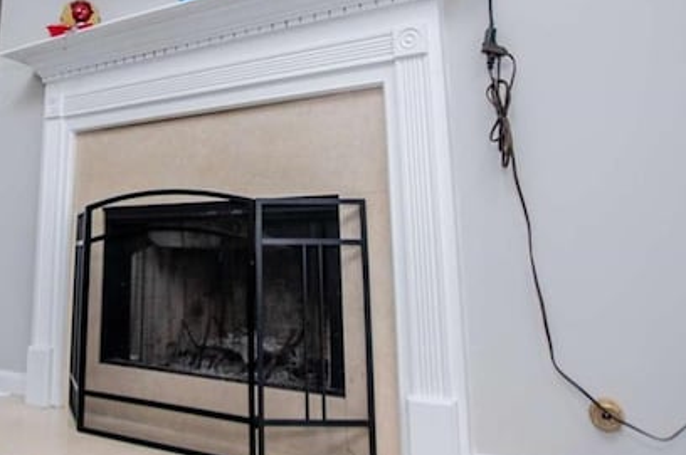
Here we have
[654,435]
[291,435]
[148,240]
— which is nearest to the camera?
[654,435]

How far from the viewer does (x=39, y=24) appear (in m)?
1.94

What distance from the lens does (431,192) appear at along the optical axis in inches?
47.7

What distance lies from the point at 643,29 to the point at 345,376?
39.9 inches

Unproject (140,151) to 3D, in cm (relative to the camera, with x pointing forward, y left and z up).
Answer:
(161, 68, 25)

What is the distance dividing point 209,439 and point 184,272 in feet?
1.61

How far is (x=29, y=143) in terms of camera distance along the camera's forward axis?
1874 millimetres

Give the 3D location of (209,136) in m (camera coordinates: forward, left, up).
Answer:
(1.50, 0.41, 0.28)

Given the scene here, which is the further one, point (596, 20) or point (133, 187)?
point (133, 187)

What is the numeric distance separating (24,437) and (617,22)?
1.81 m

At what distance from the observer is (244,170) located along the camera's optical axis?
4.73 feet

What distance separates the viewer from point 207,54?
151 cm

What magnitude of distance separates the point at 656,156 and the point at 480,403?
640 mm

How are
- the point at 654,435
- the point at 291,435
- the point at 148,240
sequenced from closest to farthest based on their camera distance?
the point at 654,435 < the point at 291,435 < the point at 148,240

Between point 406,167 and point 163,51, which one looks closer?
point 406,167

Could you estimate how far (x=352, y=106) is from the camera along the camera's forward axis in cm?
134

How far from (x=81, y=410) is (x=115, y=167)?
792 mm

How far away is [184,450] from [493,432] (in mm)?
765

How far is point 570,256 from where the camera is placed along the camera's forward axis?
1148 millimetres

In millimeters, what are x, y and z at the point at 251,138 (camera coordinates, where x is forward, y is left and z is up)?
(1443, 272, 259)

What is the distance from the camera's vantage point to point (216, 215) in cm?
136

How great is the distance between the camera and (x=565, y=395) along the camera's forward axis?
1.13 m
